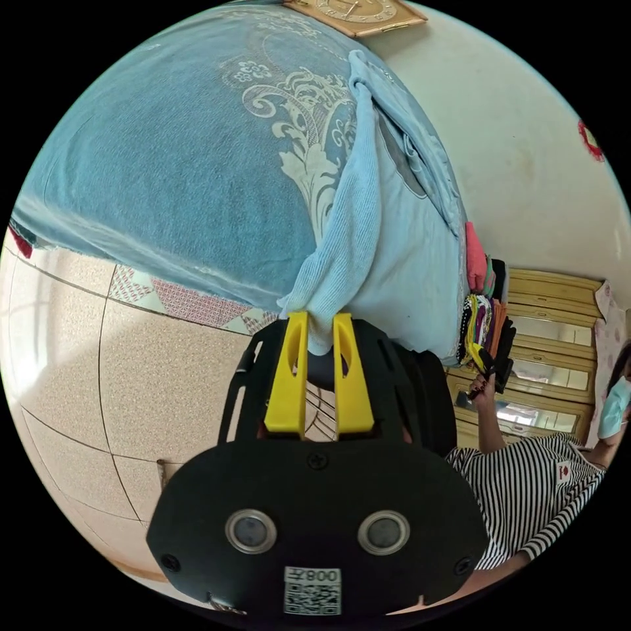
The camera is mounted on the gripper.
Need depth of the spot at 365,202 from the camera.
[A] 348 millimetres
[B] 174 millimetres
[B]
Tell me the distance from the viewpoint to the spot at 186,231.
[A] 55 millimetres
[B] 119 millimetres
[B]
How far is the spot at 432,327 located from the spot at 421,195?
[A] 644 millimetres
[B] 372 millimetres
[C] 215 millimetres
[B]
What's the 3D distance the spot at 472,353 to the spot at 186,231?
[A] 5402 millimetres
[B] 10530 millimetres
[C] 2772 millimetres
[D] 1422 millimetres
[D]
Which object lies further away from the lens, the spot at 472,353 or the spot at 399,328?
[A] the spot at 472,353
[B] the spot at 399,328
[A]
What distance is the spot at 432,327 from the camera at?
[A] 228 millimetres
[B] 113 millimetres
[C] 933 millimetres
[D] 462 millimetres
[D]
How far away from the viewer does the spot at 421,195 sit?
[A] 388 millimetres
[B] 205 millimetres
[A]
